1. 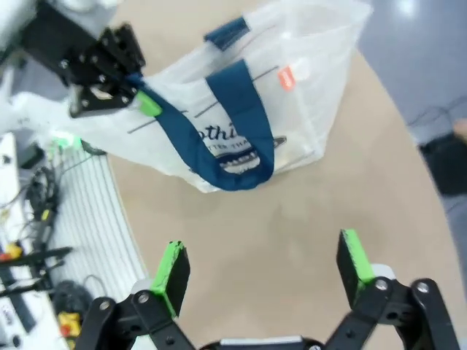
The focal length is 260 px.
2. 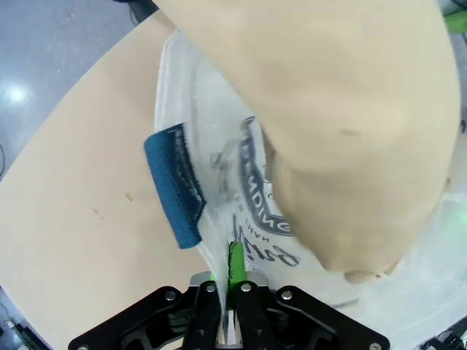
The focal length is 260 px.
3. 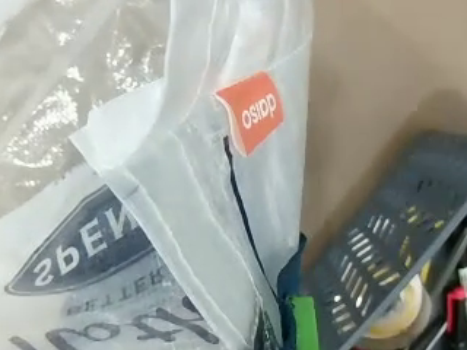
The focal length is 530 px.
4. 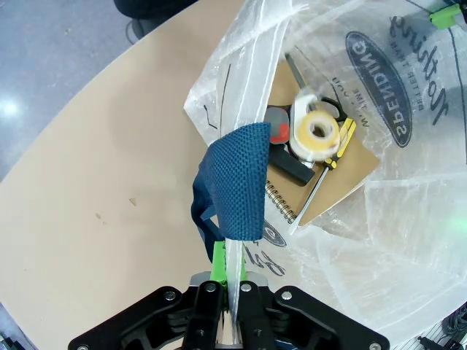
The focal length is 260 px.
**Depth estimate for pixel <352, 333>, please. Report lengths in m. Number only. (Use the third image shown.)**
0.247

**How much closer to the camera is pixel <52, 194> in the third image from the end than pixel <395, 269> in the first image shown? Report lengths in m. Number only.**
0.066

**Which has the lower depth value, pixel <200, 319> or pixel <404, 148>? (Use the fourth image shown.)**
pixel <200, 319>

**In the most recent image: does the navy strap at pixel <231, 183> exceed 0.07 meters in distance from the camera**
Yes.

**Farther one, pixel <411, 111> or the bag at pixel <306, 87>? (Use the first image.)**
pixel <411, 111>

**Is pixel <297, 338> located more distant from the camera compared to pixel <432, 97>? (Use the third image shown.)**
No.

